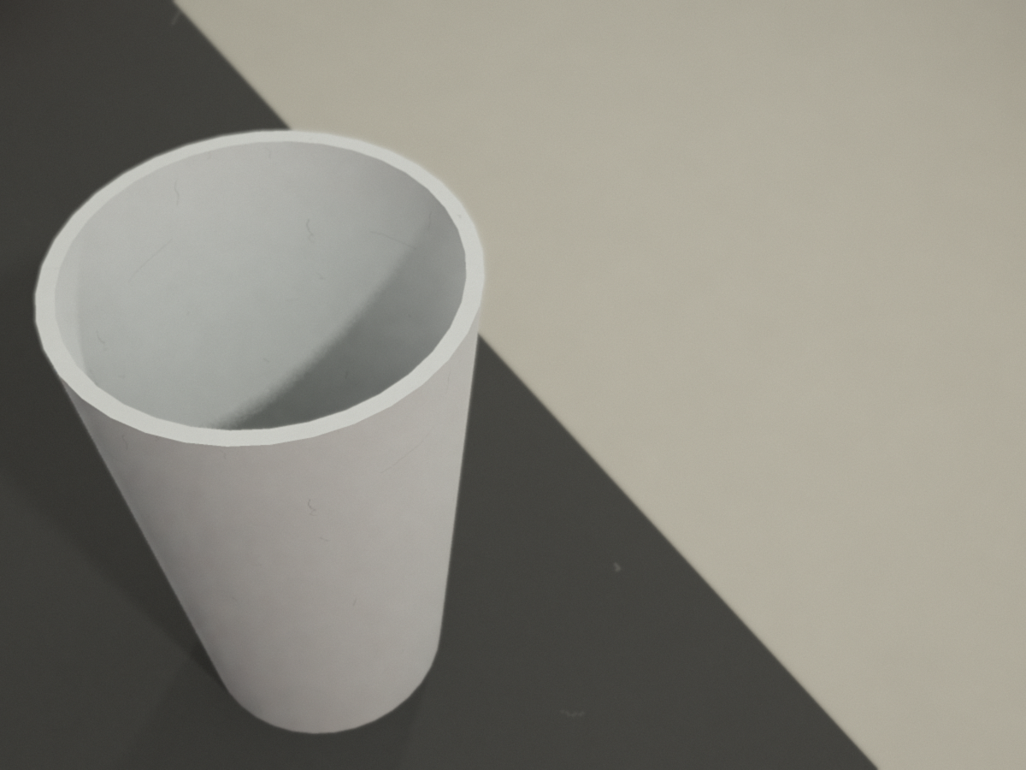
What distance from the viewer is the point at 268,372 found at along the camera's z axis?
286 mm

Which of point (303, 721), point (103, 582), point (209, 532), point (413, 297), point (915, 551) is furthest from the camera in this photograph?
point (915, 551)

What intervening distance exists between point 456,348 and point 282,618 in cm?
6.7

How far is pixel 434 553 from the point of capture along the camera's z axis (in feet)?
0.862

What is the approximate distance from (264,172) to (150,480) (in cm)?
6.5

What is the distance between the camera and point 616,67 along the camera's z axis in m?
1.536

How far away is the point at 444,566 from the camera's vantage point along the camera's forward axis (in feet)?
0.909

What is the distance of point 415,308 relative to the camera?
26.2cm

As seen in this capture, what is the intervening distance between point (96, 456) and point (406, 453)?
0.149m

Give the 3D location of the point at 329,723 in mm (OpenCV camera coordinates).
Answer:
(-39, 71, 291)

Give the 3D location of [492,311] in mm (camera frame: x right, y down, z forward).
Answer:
(-20, -68, 1289)

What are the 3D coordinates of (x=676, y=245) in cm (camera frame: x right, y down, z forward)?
(16.0, -13.6, 134.9)

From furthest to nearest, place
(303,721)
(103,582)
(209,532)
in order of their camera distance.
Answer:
(103,582) → (303,721) → (209,532)

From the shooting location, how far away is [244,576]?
0.237 metres

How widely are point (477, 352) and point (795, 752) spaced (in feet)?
0.437

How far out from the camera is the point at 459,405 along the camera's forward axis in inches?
9.16

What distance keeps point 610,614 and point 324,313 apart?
0.321ft

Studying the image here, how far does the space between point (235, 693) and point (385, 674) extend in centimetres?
3.5

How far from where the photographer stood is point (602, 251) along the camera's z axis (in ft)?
4.404

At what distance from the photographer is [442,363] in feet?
0.702

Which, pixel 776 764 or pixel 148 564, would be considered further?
pixel 148 564

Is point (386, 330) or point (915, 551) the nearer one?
point (386, 330)
